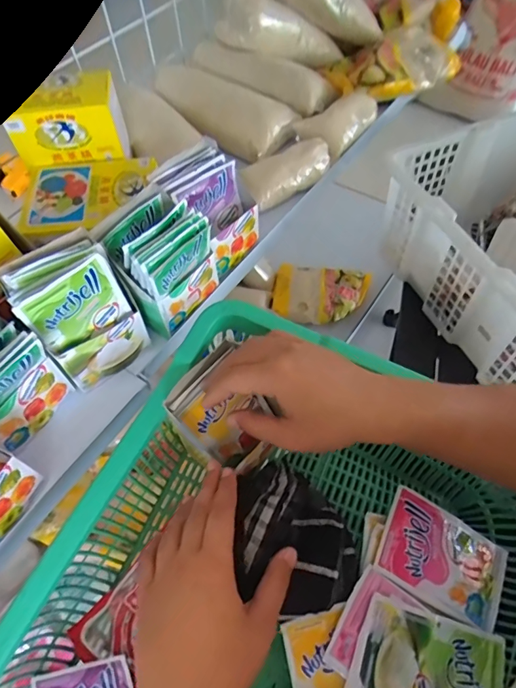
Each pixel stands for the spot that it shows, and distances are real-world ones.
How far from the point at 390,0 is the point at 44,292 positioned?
80.7cm

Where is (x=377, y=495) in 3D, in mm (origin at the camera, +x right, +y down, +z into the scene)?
(116, 147, 430)

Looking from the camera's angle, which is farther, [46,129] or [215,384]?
[46,129]

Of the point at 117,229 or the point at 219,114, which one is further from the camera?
the point at 219,114

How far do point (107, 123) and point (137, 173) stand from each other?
59mm

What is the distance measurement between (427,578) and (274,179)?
0.449 m

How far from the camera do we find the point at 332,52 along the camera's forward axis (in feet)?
2.387

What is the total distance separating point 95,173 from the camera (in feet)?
1.616

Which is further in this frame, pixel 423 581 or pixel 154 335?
pixel 154 335

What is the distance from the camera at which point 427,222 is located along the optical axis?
525mm

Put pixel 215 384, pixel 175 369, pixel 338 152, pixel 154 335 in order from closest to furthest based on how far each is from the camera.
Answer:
pixel 215 384
pixel 175 369
pixel 154 335
pixel 338 152

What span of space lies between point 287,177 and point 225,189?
106 millimetres

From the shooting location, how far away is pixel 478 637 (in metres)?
0.352

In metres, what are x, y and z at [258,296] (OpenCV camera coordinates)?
(0.002, -0.105, 0.984)

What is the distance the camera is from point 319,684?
33.8 centimetres

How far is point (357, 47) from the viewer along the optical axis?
29.84 inches

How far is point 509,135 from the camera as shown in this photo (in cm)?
68.5

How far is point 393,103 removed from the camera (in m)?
0.745

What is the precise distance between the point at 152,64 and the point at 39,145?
261 millimetres

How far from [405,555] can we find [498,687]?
10.3 cm

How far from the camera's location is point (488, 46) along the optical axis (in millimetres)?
1683

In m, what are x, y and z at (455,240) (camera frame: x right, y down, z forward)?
(0.218, -0.114, 0.490)

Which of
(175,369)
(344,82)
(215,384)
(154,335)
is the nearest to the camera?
(215,384)
